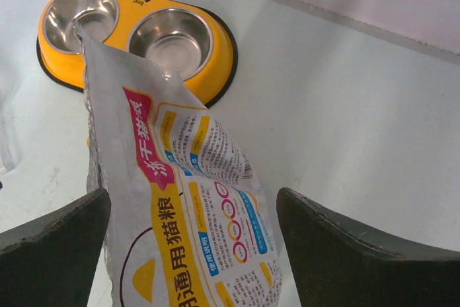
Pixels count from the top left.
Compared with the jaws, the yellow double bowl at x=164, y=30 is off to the left.
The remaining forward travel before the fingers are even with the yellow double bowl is 15.6 inches.
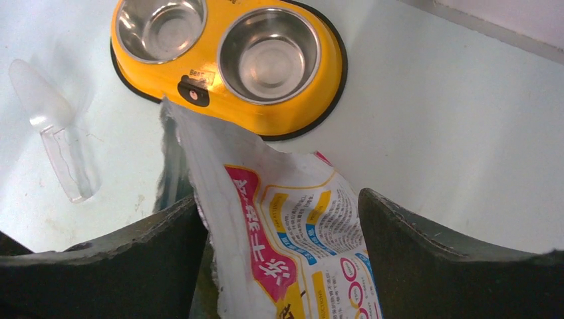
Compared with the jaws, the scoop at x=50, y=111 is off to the left.
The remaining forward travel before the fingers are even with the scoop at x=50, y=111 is 9.3 inches.
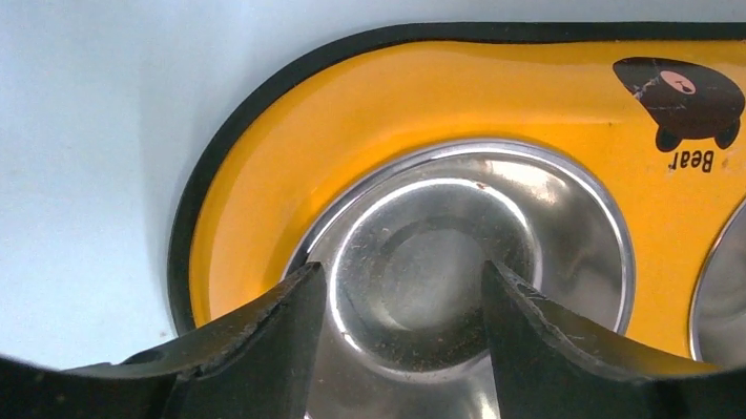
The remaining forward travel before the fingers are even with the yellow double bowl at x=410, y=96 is 1.4 inches.
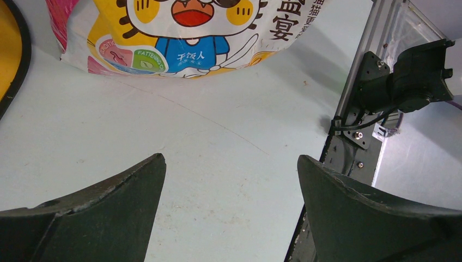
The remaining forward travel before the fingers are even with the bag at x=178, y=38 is 4.1 inches.
